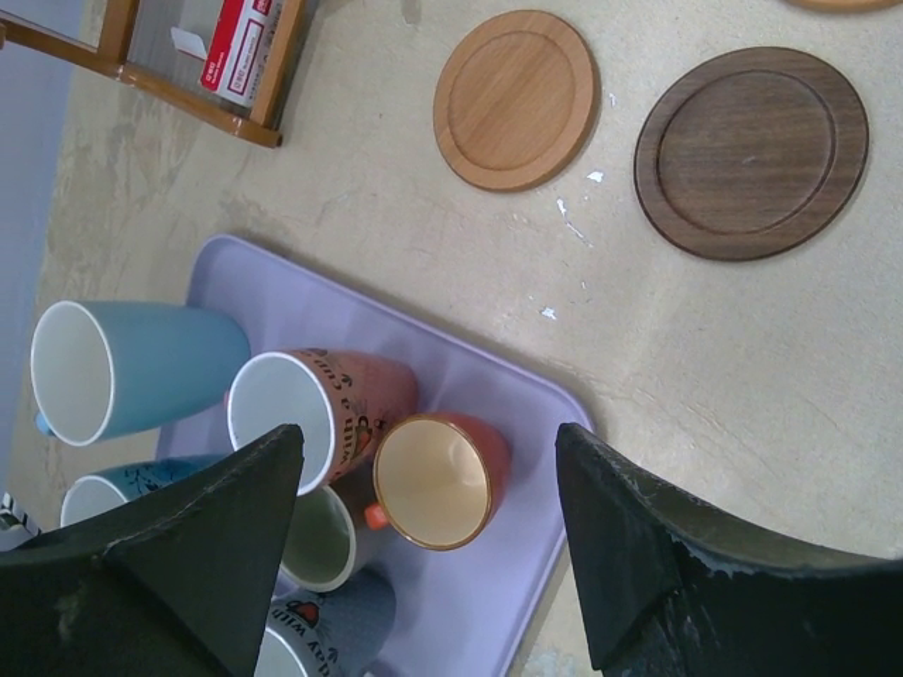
Query: Distance, please: fingertips to the small orange cup.
Result: 15.5 centimeters
Query: Distance, please: fingertips to the lavender tray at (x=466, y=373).
Result: 15.9 centimeters
